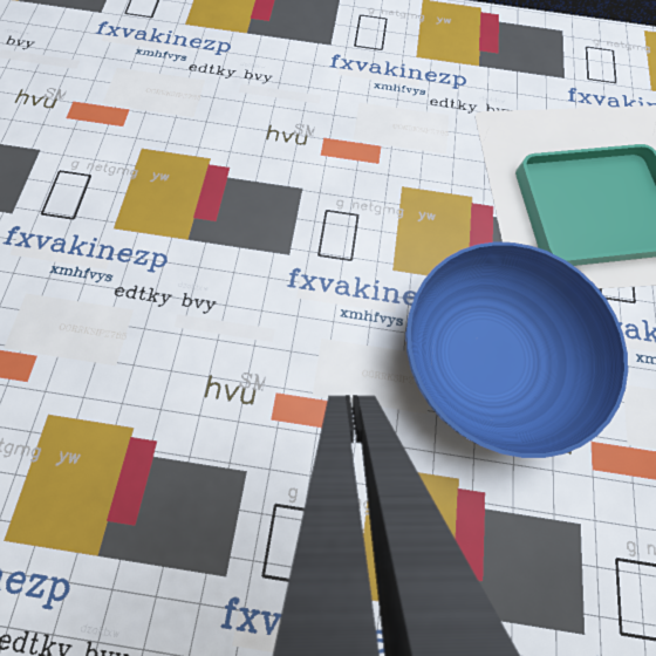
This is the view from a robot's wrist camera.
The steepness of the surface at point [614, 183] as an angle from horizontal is 0 degrees.
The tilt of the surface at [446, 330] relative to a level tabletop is 11 degrees.
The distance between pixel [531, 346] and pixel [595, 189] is 0.19 m.
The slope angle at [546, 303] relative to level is 49 degrees.
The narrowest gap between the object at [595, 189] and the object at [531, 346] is 0.04 m.
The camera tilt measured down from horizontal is 74 degrees.
